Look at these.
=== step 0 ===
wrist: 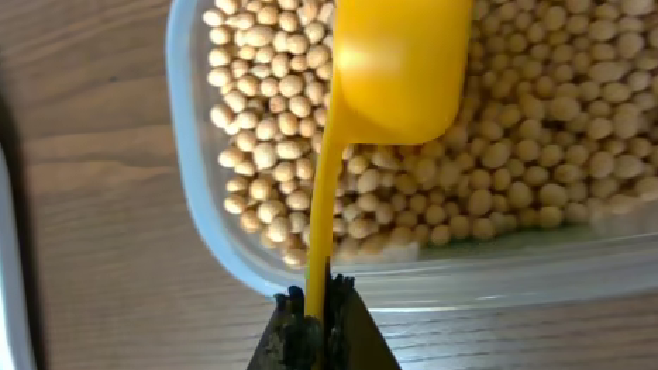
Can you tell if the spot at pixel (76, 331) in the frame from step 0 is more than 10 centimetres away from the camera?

Yes

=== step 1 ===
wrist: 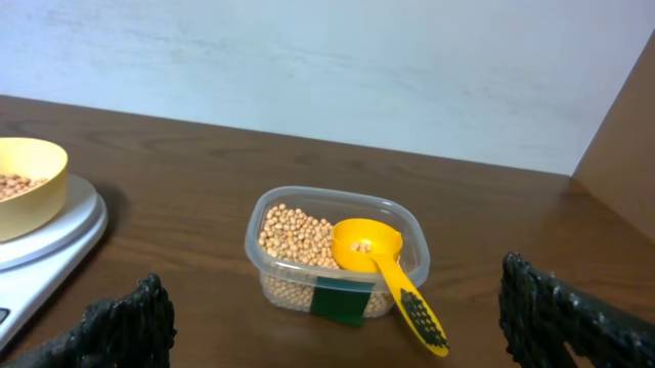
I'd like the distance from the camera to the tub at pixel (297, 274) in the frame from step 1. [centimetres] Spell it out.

Twenty-five centimetres

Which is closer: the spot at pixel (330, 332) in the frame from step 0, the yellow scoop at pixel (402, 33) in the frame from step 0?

The spot at pixel (330, 332) in the frame from step 0

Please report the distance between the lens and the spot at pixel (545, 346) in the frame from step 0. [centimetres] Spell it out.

Eighteen centimetres

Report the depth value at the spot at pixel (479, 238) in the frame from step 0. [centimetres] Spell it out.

Thirteen centimetres

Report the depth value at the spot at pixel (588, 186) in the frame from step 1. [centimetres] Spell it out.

Sixty-three centimetres

